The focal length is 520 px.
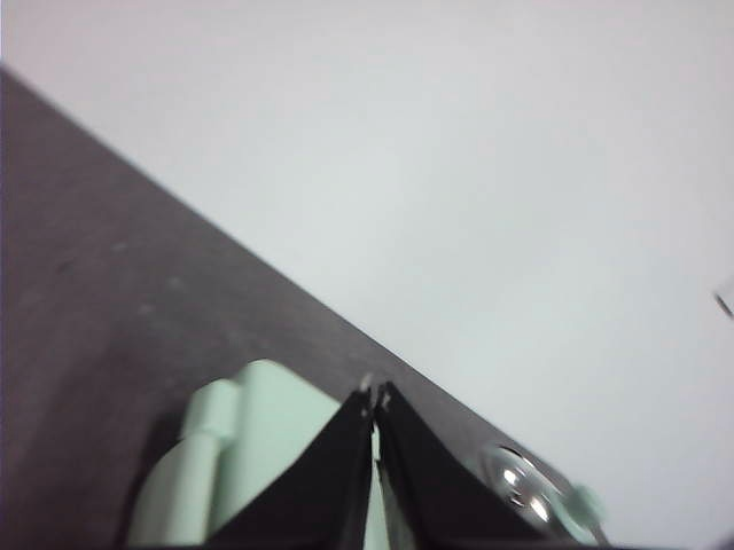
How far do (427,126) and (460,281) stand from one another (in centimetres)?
25.8

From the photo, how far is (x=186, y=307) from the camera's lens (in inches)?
20.56

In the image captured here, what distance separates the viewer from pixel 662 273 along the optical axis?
0.900 meters

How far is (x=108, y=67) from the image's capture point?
1.991 ft

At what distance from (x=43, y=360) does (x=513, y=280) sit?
677 millimetres

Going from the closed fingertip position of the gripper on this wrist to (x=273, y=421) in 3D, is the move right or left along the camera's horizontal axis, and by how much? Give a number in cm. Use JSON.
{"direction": "left", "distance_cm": 6.6}

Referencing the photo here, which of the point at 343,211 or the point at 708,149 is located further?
the point at 708,149

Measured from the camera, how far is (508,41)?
26.41 inches

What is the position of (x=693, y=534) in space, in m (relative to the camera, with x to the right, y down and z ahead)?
(0.822, 0.671, 1.347)

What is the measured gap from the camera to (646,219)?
838mm

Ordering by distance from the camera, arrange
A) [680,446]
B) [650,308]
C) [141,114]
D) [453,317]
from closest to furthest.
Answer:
[141,114] < [453,317] < [650,308] < [680,446]

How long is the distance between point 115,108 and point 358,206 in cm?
32.7

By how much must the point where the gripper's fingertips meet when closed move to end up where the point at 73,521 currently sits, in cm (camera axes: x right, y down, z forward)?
(-16.6, 10.9, 15.4)

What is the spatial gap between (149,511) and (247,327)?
31.1cm

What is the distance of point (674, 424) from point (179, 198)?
3.509 feet

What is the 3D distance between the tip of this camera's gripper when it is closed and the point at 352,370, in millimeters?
582

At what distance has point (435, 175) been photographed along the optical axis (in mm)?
742

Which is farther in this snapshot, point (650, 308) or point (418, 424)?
point (650, 308)

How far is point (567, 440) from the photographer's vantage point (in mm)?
1068

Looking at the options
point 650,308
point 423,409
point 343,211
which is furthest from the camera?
point 650,308

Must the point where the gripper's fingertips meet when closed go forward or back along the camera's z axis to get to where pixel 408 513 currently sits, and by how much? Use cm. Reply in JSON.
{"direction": "back", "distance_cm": 5.8}

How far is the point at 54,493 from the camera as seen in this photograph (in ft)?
0.953

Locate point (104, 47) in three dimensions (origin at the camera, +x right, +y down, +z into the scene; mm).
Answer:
(-308, -261, 597)

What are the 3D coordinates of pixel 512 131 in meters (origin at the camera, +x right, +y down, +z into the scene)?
(0.190, -0.202, 0.728)

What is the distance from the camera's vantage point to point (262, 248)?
29.53 inches

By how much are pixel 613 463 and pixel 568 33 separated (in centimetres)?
89.1

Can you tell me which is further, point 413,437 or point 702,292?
point 702,292
